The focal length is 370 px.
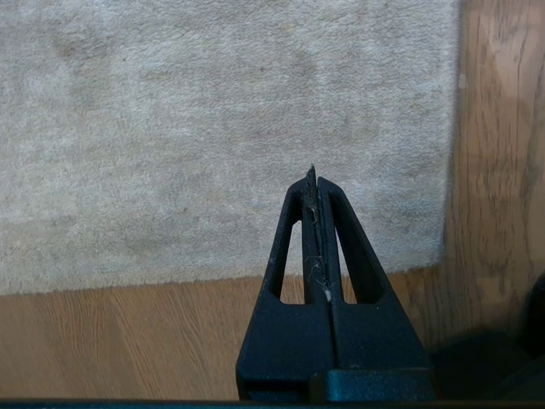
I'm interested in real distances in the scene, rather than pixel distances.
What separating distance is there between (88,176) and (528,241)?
60.1 centimetres

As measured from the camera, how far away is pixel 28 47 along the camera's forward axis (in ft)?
1.456

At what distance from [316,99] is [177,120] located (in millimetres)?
172

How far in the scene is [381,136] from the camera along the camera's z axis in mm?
441

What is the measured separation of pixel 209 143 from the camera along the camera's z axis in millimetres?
463

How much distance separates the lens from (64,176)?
1.640 ft

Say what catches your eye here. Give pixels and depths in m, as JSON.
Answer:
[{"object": "rug", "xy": [145, 129], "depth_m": 0.464}]

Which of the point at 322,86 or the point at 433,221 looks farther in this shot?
the point at 433,221

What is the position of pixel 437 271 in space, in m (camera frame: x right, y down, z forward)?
(0.235, 0.096, 0.510)

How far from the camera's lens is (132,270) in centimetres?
53.9

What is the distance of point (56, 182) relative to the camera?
504 millimetres

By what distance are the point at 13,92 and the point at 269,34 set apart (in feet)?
1.078

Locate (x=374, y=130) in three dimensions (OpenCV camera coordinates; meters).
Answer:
(0.124, -0.089, 0.439)

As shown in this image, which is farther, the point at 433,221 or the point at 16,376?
the point at 16,376

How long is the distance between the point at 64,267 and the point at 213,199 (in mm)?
265

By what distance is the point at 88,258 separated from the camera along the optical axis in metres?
0.542

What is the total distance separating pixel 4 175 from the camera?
1.681ft

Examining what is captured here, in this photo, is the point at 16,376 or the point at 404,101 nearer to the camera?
the point at 404,101
